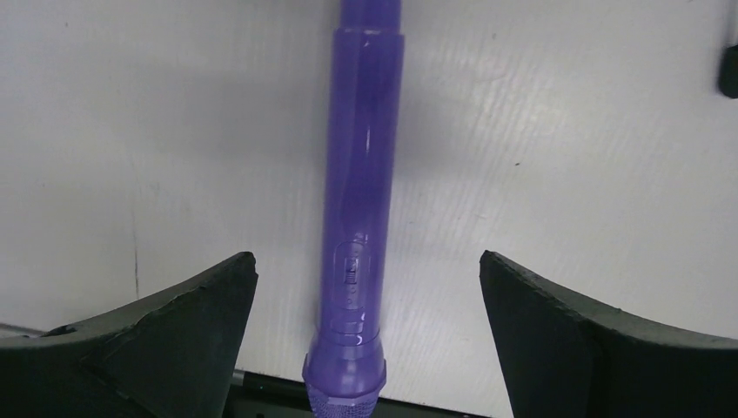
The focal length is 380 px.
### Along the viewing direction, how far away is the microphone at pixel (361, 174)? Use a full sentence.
The microphone at pixel (361, 174) appears at a camera distance of 0.176 m.

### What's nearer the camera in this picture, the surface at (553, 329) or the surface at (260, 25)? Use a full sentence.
When the surface at (553, 329) and the surface at (260, 25) are compared by distance to the camera, the closer is the surface at (553, 329).

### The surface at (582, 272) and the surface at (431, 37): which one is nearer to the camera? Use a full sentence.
Depth-wise, of the surface at (582, 272) and the surface at (431, 37), the nearer is the surface at (431, 37).

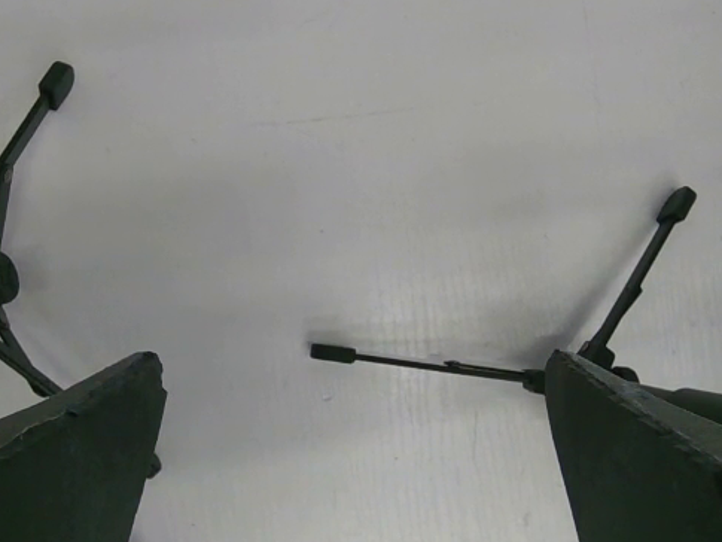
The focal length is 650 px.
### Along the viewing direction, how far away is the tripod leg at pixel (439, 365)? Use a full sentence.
The tripod leg at pixel (439, 365) appears at a camera distance of 0.322 m.

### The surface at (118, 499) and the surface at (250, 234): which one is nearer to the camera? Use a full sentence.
Depth-wise, of the surface at (118, 499) and the surface at (250, 234), the nearer is the surface at (118, 499).

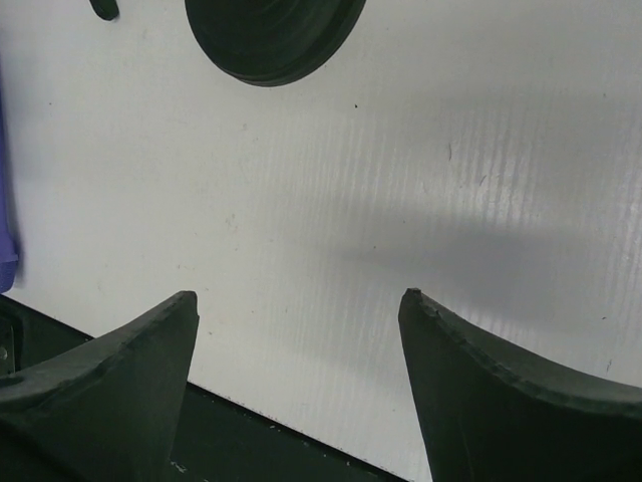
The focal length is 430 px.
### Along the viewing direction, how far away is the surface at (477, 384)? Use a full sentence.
The surface at (477, 384) appears at a camera distance of 0.086 m.

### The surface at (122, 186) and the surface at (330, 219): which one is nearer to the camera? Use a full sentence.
Depth-wise, of the surface at (122, 186) and the surface at (330, 219), the nearer is the surface at (330, 219).

